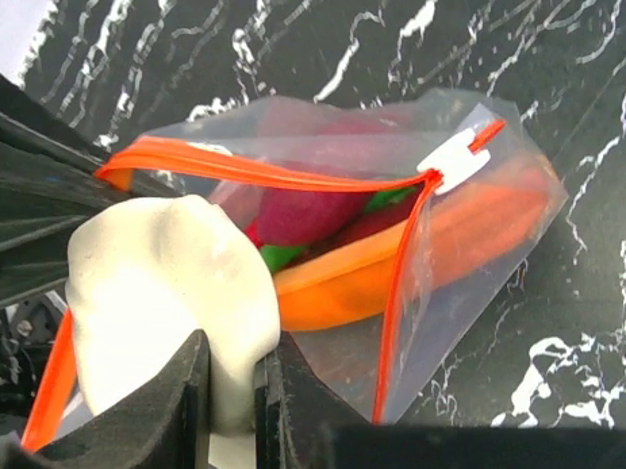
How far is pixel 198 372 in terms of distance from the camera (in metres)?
0.109

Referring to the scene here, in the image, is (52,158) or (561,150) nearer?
(52,158)

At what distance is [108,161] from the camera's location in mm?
170

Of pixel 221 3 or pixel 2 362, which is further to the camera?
pixel 221 3

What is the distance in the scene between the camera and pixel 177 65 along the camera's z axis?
19.87 inches

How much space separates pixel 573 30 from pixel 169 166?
297 millimetres

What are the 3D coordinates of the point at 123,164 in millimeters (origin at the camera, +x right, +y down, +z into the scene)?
(-54, -20, 165)

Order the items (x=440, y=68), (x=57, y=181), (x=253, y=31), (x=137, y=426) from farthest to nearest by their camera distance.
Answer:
(x=253, y=31)
(x=440, y=68)
(x=57, y=181)
(x=137, y=426)

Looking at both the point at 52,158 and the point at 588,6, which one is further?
the point at 588,6

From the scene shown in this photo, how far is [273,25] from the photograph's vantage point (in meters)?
0.464

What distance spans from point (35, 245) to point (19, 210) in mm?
17

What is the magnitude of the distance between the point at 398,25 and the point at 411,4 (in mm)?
15

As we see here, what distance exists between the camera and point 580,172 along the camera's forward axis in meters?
0.351

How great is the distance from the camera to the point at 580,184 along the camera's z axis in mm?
350

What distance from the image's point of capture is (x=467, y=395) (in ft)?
1.188

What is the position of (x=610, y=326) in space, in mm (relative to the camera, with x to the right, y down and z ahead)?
(164, 51, 333)

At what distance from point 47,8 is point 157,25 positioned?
16.2 centimetres

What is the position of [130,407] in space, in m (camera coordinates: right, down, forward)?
(-0.029, 0.027, 0.089)

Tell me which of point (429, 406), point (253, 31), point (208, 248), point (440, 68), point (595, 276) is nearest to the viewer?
point (208, 248)

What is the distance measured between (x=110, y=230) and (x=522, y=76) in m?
0.304

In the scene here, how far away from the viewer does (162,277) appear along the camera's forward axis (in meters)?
0.139

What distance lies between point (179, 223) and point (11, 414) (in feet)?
1.191

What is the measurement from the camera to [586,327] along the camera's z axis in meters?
0.339
